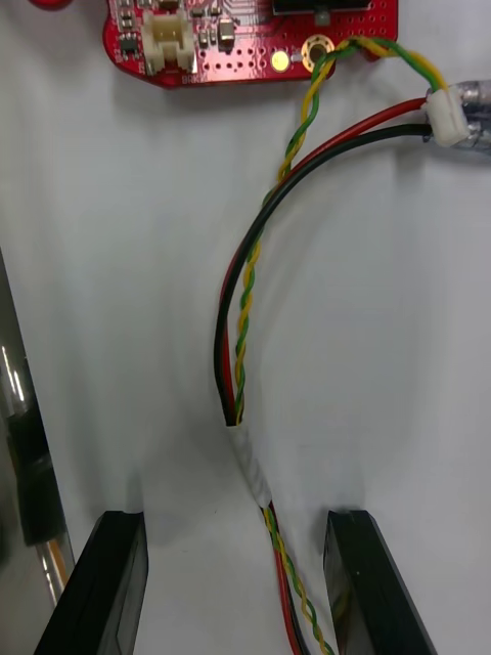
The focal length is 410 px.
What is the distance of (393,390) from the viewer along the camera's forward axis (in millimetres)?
93

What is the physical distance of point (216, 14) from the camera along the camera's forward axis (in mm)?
67

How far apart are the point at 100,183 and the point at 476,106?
0.243 ft

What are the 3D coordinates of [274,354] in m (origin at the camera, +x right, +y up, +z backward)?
(0.009, -0.006, -0.091)

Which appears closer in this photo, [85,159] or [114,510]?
[85,159]

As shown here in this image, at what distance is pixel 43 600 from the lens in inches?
4.06

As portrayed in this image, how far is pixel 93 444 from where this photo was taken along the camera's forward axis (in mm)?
98

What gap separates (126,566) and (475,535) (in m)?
0.087

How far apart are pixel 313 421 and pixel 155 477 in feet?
0.136

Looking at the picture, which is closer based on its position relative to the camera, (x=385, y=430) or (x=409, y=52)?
(x=409, y=52)

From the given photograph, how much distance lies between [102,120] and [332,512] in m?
0.103

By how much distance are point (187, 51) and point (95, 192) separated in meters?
0.033

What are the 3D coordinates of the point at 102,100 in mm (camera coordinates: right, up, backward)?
(-26, 45, -79)

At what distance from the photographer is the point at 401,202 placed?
0.082 meters

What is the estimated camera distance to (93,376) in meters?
0.093

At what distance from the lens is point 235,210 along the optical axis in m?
0.083

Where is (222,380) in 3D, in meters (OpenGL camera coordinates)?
(-0.003, -0.012, -0.089)

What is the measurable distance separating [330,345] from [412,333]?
0.060 feet

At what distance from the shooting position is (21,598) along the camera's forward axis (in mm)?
100

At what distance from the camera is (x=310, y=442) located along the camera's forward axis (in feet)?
0.317
